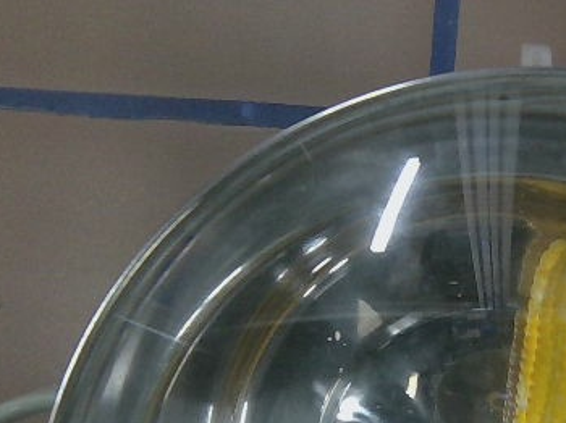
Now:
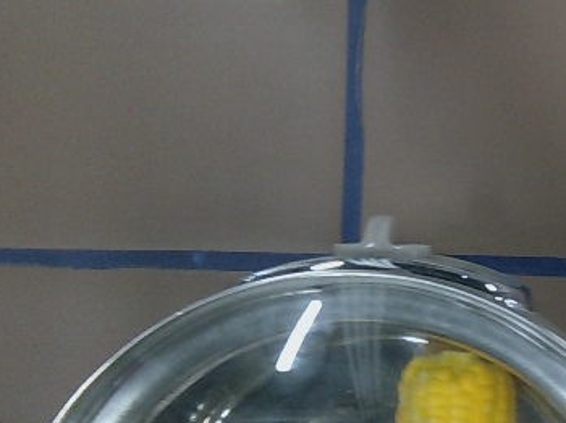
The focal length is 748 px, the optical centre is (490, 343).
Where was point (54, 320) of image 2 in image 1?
[64, 184]
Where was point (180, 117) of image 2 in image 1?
out of view
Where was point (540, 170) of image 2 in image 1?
out of view
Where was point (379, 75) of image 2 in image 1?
out of view
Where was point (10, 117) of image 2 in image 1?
out of view
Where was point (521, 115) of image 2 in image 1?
out of view
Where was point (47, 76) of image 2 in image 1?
out of view
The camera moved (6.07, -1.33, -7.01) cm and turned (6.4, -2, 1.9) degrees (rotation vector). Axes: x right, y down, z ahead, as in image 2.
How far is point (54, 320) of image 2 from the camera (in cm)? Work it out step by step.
Match in image 1: (64, 184)
Lens distortion: small
With the camera's turn undone = (64, 184) rotated by (-6.4, 2, -1.9) degrees = (101, 285)
Shift in x = 101 − 54 = 47 px
Pixels from centre = 101 − 490 = -389 px
Depth = (focal length × move right − pixels from centre × move ahead) / shift = (748 × 6.07 − (-389) × (-7.01)) / 47 = (4540.36 − 2726.89) / 47 = 1813.47 / 47 = 38.6 cm
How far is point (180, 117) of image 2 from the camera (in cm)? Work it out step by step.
Match in image 1: out of view, so can't triangulate
Estimated depth ≈ 38.3 cm
